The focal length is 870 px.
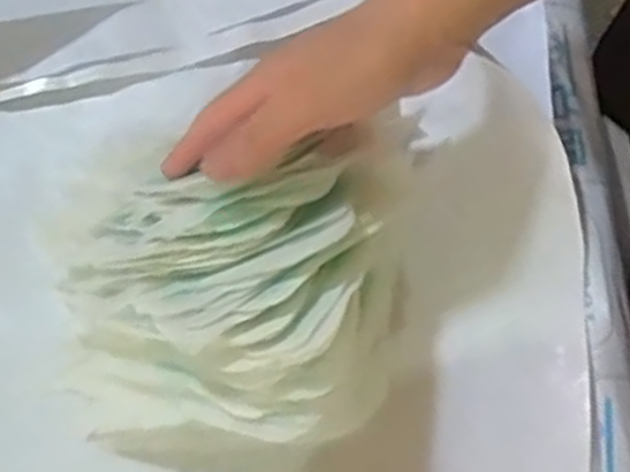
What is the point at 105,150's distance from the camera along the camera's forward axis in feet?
1.69

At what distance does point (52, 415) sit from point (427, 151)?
0.26m

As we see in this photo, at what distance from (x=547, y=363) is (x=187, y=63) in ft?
0.90

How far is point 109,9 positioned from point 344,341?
0.27 m

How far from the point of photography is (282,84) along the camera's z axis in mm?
397

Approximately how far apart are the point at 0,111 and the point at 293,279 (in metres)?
0.23

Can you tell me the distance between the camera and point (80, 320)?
492mm

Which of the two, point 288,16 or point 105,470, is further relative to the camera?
point 288,16

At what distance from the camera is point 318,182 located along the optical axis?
0.43 metres

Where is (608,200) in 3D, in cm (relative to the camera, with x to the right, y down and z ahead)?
(15.1, -1.8, 45.5)

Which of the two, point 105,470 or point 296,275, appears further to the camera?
point 105,470

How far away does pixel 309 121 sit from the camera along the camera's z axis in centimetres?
39.7

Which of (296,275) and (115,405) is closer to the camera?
(296,275)

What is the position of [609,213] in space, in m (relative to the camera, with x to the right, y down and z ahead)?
(0.151, -0.012, 0.453)

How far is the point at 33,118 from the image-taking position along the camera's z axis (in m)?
0.52

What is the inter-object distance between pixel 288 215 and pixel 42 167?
17.8 cm

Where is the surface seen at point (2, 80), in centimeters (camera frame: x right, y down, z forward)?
(-19.1, -9.6, 52.6)

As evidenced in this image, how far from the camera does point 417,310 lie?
0.49 m

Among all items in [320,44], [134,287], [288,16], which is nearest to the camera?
[320,44]

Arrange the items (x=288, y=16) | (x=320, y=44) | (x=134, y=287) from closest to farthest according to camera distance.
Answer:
(x=320, y=44) → (x=134, y=287) → (x=288, y=16)

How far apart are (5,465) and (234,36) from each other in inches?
11.09

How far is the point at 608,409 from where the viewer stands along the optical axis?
43.4cm

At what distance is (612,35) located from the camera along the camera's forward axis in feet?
2.06
